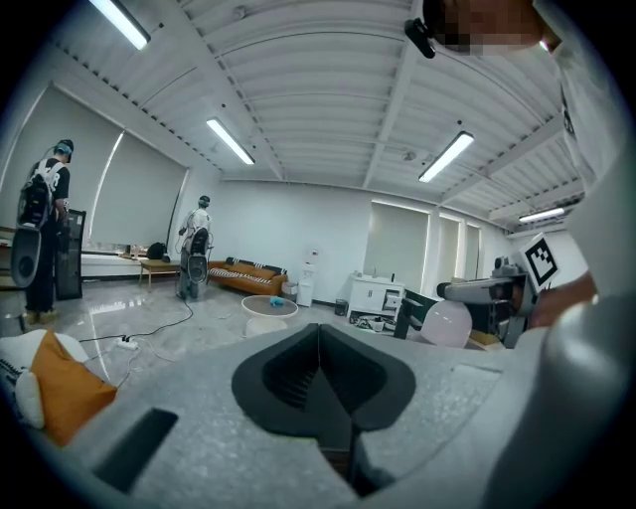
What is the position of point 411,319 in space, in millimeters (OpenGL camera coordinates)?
(381, -279, -520)

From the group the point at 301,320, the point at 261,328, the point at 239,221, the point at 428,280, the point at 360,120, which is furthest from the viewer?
the point at 239,221

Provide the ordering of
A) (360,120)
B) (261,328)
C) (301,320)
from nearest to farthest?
1. (261,328)
2. (360,120)
3. (301,320)

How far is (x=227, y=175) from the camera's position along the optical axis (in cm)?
363.1

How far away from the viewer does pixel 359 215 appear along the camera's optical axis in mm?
3399

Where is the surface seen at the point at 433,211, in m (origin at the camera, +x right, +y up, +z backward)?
(2.987, 1.035, -3.246)

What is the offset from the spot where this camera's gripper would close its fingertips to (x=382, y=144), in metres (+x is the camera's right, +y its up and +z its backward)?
(0.914, 1.594, -1.689)

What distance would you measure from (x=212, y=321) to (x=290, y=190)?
3.224m

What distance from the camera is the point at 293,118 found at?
5.790 feet

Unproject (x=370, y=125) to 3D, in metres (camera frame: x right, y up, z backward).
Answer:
(0.730, 1.765, -1.677)

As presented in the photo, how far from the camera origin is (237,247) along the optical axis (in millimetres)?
3646

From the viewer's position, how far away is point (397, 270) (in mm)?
3330

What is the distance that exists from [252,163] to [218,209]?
209.4cm

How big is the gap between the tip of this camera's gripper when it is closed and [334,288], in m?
3.352

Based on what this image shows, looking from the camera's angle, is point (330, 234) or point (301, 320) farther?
point (330, 234)

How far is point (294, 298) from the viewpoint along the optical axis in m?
2.952

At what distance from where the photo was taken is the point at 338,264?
3370mm

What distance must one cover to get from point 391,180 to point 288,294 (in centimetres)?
324.6

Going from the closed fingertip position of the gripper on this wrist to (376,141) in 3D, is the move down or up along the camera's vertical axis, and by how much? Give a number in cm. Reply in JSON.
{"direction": "up", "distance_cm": 161.5}

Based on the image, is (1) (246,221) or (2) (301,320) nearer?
(2) (301,320)

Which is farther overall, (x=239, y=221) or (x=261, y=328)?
(x=239, y=221)

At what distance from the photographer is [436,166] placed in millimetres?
1693

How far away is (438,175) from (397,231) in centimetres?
154.3

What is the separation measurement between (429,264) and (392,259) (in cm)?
104.0

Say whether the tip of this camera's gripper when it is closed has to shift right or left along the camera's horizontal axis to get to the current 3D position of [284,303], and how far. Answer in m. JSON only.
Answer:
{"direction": "left", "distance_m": 0.409}

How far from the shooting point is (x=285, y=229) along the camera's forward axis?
3.540m

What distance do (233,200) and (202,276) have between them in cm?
248.6
